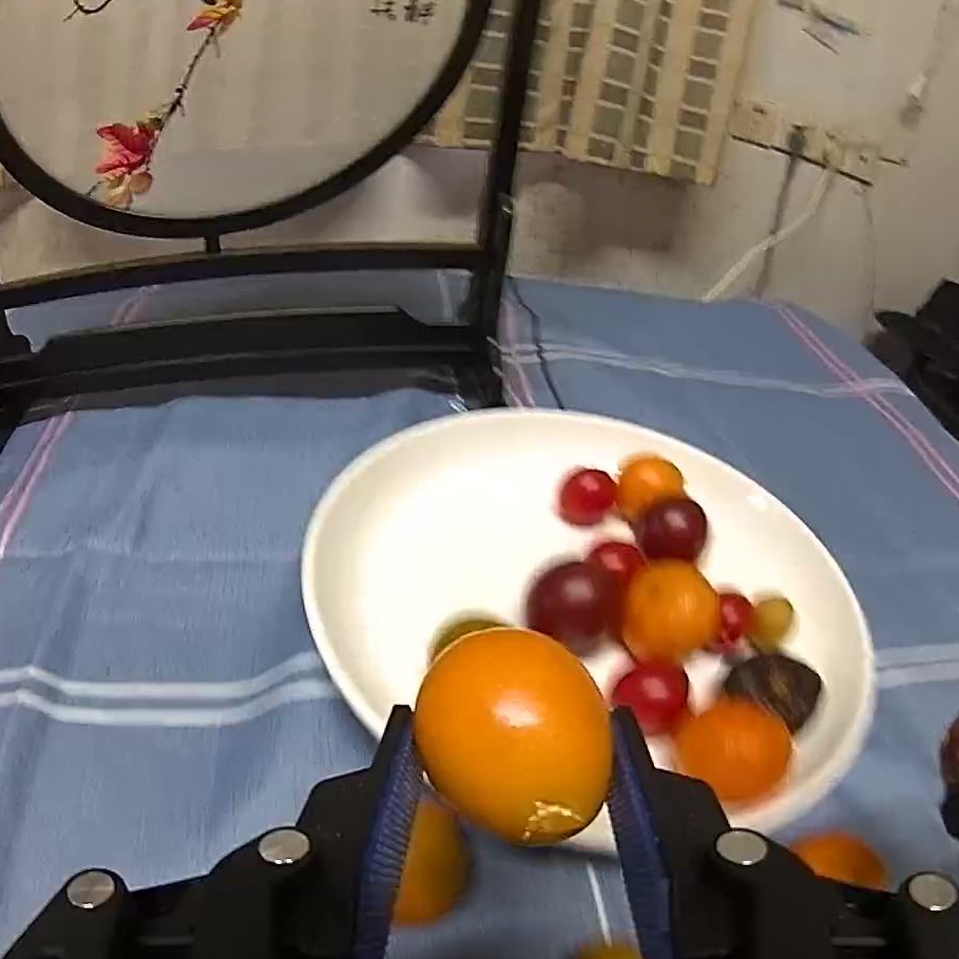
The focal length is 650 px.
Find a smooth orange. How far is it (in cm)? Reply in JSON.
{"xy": [515, 735], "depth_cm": 9.7}
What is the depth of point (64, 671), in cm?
22.7
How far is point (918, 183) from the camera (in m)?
0.97
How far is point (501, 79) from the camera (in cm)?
29.0
